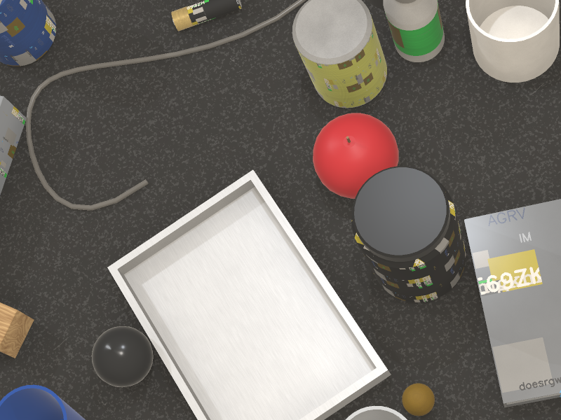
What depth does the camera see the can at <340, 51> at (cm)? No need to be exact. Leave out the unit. 114
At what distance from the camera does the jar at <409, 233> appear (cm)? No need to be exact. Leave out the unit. 104
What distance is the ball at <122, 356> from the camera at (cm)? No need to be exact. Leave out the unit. 115
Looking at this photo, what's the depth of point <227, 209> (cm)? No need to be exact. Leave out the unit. 123
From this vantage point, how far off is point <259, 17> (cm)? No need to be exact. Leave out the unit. 129
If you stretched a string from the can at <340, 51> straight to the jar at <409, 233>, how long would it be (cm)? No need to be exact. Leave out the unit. 20
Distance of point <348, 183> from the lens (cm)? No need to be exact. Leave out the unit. 116
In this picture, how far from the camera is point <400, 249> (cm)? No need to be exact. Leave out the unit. 103
